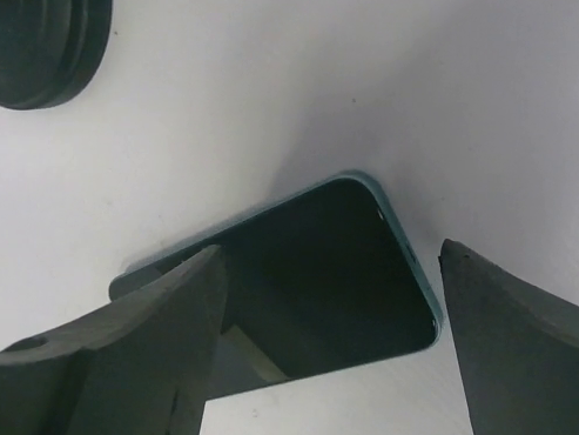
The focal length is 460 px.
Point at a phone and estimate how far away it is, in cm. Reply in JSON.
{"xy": [330, 294], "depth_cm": 17.5}
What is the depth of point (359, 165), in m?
0.161
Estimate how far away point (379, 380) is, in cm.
18.5
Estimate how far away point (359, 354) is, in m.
0.179
